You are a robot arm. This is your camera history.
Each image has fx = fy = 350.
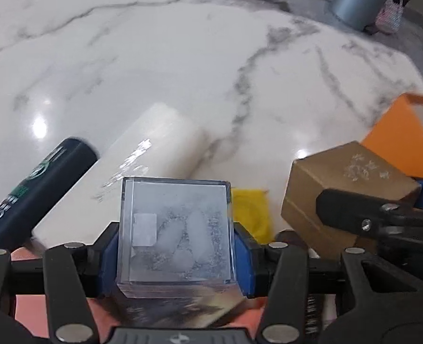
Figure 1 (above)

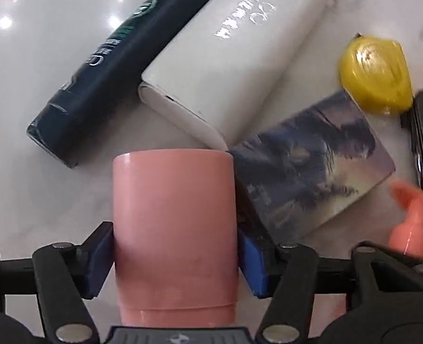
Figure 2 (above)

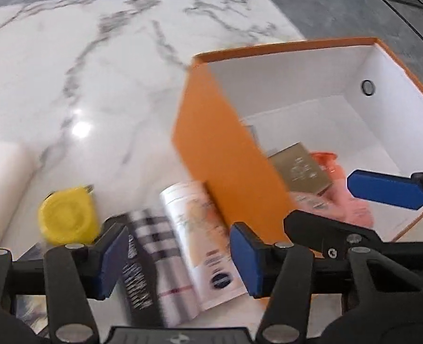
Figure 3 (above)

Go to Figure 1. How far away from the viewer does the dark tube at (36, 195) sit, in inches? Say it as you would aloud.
Eight inches.

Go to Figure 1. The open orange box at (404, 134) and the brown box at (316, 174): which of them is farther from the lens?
The open orange box.

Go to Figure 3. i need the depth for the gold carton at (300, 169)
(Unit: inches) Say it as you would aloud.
Fourteen inches.

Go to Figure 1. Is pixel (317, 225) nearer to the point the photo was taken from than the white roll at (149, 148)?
Yes.

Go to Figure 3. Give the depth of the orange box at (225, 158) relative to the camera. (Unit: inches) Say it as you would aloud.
Twelve inches.

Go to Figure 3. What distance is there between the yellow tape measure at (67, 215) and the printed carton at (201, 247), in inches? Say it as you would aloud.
Five inches.

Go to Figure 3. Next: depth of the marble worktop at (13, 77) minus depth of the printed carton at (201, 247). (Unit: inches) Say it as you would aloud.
Three inches.

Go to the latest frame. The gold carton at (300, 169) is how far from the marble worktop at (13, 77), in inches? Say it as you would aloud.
Fourteen inches.

